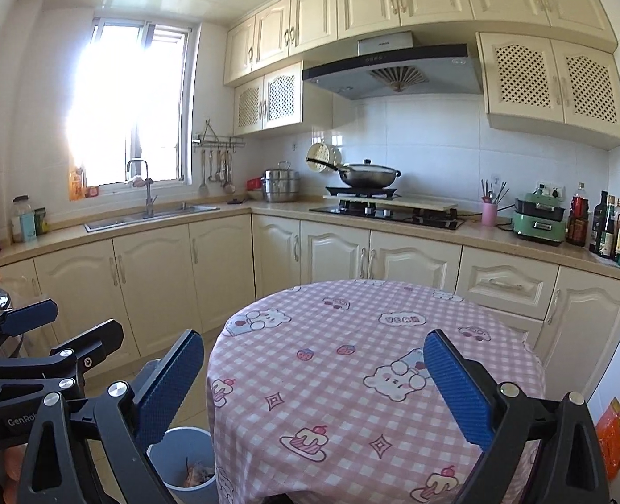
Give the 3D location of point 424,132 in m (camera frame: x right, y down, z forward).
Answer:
(0.678, -0.709, 1.425)

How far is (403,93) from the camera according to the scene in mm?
1424

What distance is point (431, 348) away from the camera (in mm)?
105

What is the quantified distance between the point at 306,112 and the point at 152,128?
115.7cm

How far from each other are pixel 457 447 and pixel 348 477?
12.7 cm

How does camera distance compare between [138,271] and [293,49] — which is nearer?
[138,271]

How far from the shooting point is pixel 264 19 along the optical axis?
1463mm

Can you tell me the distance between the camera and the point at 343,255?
4.240 feet

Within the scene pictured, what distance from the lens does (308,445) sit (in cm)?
24.2

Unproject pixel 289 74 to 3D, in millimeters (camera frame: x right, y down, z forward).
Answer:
(-143, -1205, 1593)

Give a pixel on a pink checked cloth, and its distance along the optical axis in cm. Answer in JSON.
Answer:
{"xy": [358, 366], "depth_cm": 38.0}

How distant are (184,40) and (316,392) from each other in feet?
8.38

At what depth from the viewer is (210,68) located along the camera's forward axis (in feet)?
5.75

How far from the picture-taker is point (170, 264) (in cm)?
130.3

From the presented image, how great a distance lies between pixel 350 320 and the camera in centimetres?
51.5

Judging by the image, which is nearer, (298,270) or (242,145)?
(298,270)

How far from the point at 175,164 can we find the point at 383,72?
5.314 ft

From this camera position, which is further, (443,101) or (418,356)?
(443,101)
